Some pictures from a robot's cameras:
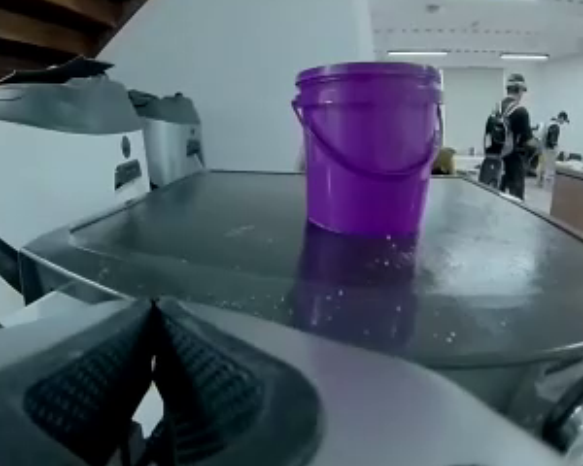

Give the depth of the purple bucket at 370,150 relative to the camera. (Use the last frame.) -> Looks like 29.7 cm.
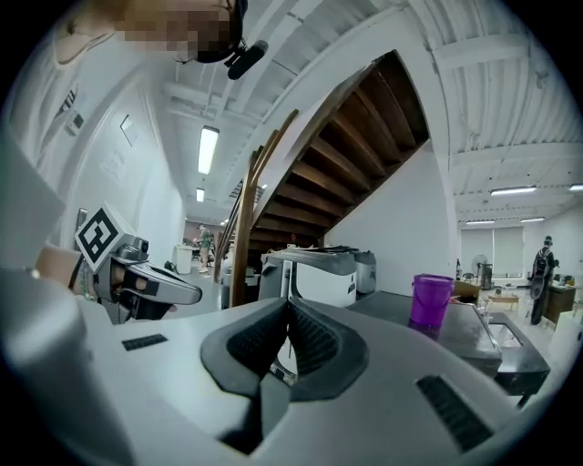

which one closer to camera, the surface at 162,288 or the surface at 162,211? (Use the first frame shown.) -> Closer: the surface at 162,288
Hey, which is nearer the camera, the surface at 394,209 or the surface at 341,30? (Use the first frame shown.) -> the surface at 394,209
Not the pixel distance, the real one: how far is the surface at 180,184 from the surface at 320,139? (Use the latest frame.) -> About 328.7 cm apart.
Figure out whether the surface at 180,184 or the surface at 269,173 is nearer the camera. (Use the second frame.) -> It's the surface at 269,173.
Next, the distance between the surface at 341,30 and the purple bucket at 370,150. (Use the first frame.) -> I'd say 138.4 cm.
